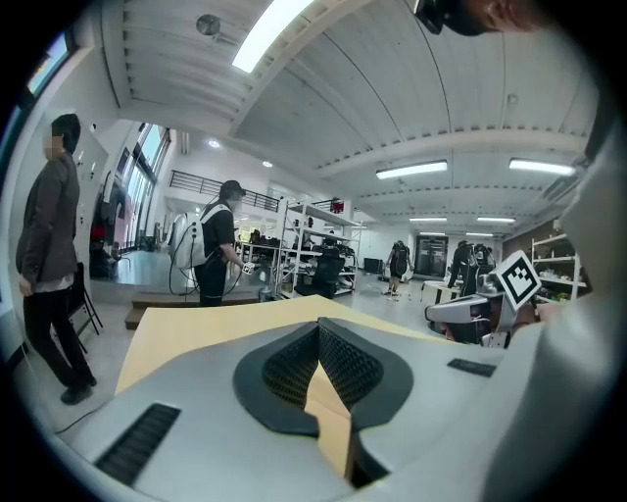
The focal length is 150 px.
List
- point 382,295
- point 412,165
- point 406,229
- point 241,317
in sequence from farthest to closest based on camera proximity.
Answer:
point 406,229 > point 382,295 > point 412,165 > point 241,317

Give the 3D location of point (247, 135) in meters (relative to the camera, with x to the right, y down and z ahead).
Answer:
(-1.098, -1.850, 1.937)

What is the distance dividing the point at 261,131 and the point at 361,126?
155.7cm

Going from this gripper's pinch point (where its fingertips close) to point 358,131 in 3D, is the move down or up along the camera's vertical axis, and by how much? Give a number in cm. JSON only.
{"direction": "up", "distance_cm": 176.0}

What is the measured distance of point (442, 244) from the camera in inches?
205.20

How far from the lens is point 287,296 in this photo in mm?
2529

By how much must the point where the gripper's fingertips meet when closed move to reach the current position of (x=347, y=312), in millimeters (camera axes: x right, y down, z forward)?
(182, 316, 709)

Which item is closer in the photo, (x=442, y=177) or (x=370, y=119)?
(x=370, y=119)

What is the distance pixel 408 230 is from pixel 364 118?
4.63 m

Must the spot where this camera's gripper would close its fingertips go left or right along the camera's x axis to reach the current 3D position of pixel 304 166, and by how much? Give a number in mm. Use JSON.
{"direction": "left", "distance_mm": 232}

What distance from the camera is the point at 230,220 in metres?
1.12

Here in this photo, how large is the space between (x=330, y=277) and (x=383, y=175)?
1.94m

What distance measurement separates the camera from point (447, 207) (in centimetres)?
355.2

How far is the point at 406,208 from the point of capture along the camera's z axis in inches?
173.41

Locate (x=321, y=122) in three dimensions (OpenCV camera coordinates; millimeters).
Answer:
(96, -1774, 1685)

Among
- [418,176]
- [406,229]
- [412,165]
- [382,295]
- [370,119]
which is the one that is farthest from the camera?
[406,229]

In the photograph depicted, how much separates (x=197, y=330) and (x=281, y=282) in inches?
91.70

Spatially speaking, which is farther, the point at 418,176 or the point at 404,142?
the point at 418,176

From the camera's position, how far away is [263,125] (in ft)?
5.85

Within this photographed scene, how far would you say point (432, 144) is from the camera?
146.4 centimetres

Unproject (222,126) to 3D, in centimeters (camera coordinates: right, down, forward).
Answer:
(-137.2, -182.8, 161.7)

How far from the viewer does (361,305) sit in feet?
9.87

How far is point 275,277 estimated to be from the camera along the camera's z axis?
2824 millimetres

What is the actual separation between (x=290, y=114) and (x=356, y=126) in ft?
3.01

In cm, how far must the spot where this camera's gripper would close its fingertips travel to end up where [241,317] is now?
62.6

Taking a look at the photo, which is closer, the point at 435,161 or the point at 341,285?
the point at 435,161

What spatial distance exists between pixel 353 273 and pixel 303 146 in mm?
2964
